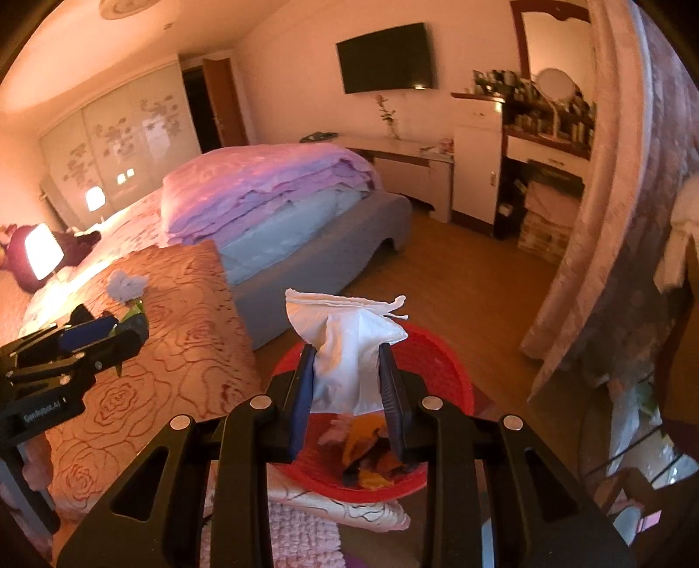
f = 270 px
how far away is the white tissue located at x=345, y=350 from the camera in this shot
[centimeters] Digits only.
11.4
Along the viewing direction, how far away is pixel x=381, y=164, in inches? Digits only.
65.4
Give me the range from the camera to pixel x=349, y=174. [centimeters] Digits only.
109.9
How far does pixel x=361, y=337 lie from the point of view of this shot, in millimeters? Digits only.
120
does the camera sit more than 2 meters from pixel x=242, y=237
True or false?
False
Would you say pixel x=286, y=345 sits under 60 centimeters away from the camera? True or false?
False
